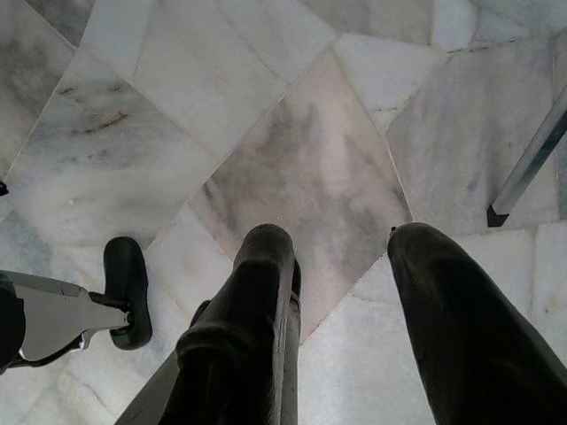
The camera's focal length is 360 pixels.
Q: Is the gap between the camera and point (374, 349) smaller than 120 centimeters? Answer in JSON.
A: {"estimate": true}
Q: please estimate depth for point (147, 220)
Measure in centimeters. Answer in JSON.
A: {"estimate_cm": 63.5}
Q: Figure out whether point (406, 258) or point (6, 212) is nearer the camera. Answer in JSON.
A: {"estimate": "point (406, 258)"}
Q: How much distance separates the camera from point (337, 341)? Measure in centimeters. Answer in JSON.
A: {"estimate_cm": 61.4}
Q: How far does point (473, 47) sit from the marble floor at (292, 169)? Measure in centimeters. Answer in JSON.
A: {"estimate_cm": 37.5}
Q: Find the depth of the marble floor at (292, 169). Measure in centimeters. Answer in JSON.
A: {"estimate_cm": 62.5}
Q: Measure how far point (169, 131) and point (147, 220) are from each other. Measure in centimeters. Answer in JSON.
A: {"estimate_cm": 16.2}
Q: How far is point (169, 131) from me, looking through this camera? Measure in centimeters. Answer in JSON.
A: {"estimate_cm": 63.6}
